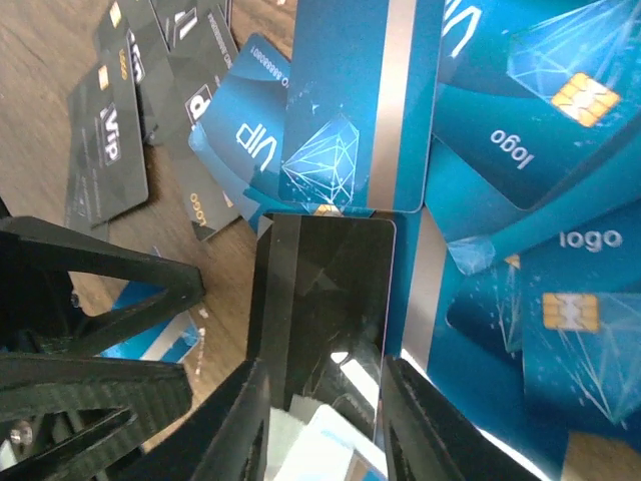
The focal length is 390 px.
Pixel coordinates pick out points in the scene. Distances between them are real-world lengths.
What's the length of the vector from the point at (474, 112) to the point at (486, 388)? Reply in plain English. As the crow flies, the point at (474, 112) to the point at (486, 388) is 0.073 meters.
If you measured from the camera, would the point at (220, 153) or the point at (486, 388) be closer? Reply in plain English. Between the point at (220, 153) and the point at (486, 388), the one closer to the camera is the point at (486, 388).
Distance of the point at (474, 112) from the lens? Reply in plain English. The point at (474, 112) has a depth from the camera of 0.102 meters.
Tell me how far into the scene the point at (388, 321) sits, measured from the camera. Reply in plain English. The z-distance from the camera to the point at (388, 321) is 0.119 meters.
